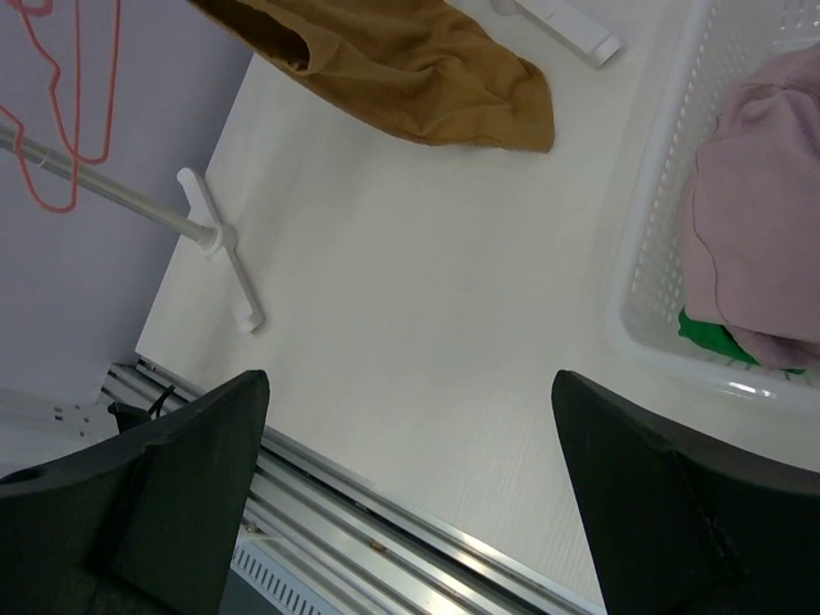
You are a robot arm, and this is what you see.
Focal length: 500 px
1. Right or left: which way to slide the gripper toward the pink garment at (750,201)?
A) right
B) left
A)
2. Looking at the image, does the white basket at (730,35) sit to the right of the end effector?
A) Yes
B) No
A)
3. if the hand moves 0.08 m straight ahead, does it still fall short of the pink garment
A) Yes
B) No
A)
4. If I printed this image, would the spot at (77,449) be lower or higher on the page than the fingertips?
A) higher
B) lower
B)
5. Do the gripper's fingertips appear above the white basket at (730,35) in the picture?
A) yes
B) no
B)
